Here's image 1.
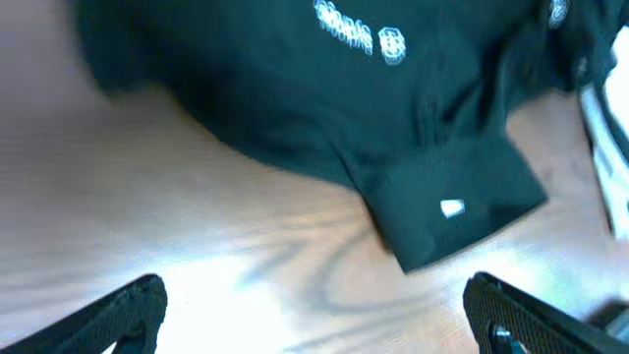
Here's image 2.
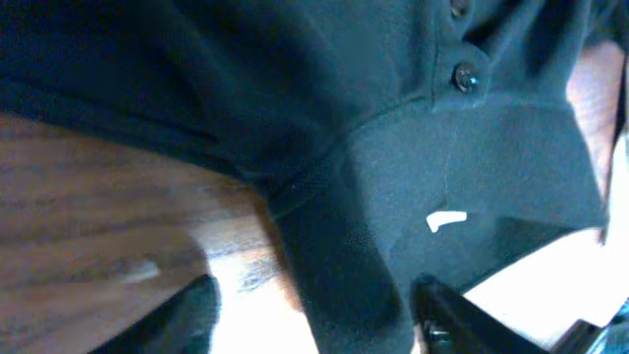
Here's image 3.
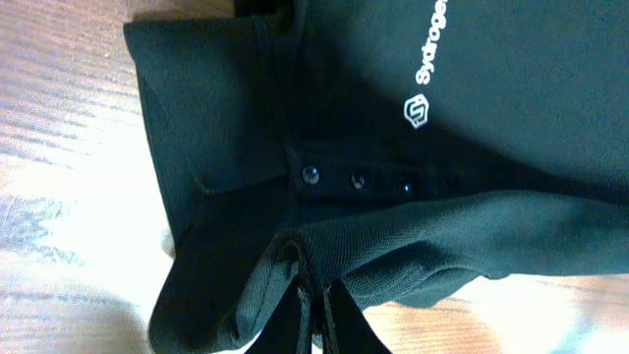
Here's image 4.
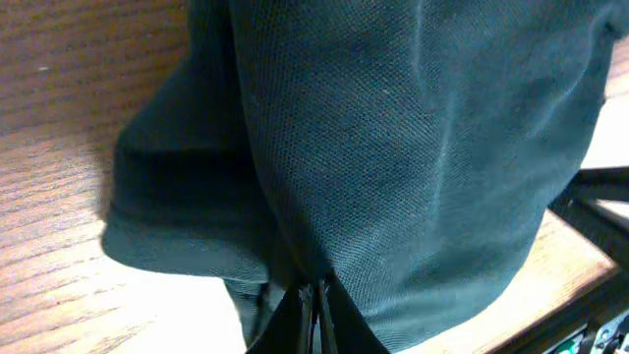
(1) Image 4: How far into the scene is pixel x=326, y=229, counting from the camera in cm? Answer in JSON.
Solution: {"result_cm": 9.4}
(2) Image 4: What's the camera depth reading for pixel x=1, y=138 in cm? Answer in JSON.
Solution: {"result_cm": 9.4}
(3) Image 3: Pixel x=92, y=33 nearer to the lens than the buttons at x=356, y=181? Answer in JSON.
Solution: {"result": true}
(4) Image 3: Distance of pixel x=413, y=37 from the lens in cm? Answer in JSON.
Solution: {"result_cm": 21.6}
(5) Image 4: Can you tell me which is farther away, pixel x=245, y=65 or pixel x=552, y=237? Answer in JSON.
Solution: {"result": "pixel x=552, y=237"}
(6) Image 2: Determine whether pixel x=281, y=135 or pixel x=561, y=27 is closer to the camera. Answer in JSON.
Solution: {"result": "pixel x=281, y=135"}
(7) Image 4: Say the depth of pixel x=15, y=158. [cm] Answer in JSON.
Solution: {"result_cm": 9.7}
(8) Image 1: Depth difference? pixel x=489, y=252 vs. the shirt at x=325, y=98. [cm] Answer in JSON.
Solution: {"result_cm": 7.7}
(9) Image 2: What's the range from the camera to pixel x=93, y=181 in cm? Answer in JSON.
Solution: {"result_cm": 7.8}
